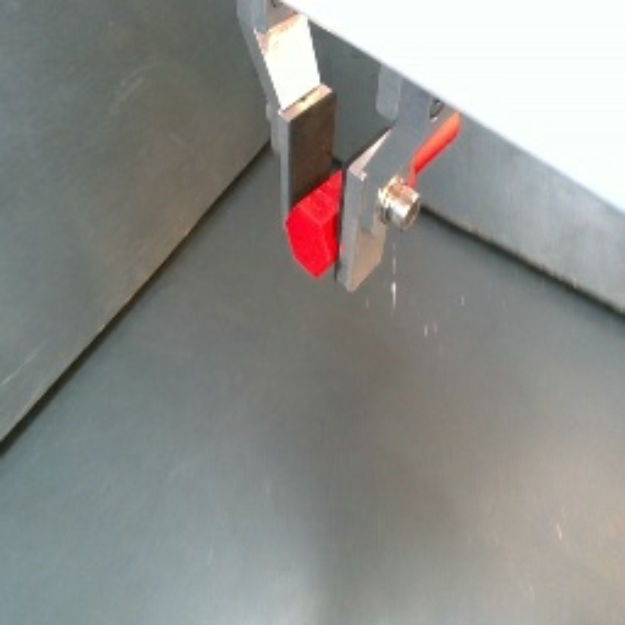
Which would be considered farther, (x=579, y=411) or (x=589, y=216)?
(x=589, y=216)

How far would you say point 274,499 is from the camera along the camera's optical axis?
196 mm

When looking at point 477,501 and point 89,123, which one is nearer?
point 477,501

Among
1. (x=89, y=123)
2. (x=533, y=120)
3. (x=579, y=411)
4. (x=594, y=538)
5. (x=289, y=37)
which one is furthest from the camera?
(x=89, y=123)

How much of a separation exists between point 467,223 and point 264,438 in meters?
0.173

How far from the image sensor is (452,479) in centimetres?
19.7

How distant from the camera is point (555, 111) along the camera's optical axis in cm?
6.0

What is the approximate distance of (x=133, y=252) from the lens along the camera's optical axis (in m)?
0.248

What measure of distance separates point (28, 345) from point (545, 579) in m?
0.282

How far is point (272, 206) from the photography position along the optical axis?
0.953 ft

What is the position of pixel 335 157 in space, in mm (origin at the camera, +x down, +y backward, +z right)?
(-94, -304, 24)

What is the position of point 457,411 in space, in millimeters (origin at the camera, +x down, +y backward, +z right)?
(40, -213, 85)

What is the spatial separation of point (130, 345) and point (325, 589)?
0.158 m

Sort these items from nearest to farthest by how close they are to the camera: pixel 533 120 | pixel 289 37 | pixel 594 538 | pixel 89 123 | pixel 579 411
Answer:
pixel 533 120 < pixel 289 37 < pixel 594 538 < pixel 579 411 < pixel 89 123

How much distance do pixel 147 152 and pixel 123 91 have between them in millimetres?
31

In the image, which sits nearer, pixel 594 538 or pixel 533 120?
pixel 533 120

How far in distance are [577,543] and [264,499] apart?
0.152 metres

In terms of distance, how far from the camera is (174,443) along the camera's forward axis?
8.29 inches

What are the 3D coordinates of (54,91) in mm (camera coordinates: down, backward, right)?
(-99, -222, -147)

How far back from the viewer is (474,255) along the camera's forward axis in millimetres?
263

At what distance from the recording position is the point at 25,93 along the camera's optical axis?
21.4cm

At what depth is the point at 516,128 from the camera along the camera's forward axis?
6.5cm

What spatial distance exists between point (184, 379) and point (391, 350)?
0.125m
